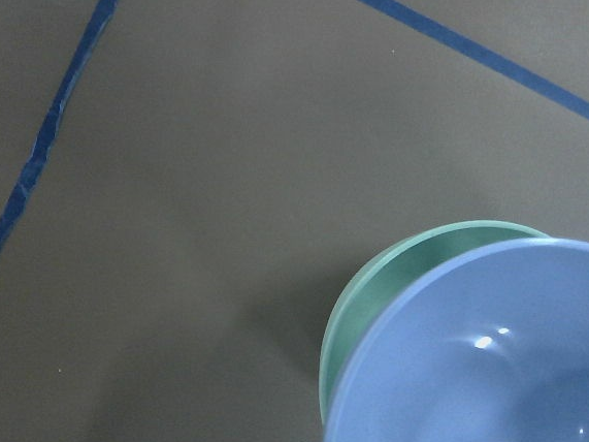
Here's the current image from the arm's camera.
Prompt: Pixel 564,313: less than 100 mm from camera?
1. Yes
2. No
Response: 2

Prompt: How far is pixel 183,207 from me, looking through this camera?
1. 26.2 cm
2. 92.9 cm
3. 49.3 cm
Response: 1

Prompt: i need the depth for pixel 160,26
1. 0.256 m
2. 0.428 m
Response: 1

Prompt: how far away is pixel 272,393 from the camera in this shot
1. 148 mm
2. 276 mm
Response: 2

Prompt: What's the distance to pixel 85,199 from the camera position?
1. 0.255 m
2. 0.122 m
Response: 1

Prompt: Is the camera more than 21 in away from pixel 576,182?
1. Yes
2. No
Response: 2

